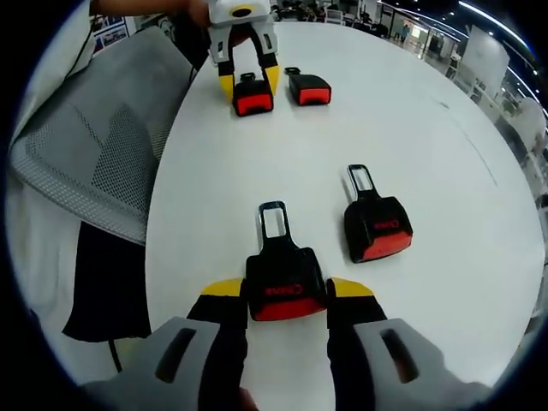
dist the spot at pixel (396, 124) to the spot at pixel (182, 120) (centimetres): 34.0
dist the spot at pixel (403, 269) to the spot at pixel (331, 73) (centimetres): 39.6
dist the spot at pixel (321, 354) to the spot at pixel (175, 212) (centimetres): 17.8
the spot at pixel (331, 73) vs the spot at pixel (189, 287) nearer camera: spot at pixel (189, 287)
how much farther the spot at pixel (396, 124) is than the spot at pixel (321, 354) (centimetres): 12.6
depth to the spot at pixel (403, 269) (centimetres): 12.7
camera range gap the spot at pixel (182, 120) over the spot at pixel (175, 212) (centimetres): 7.8
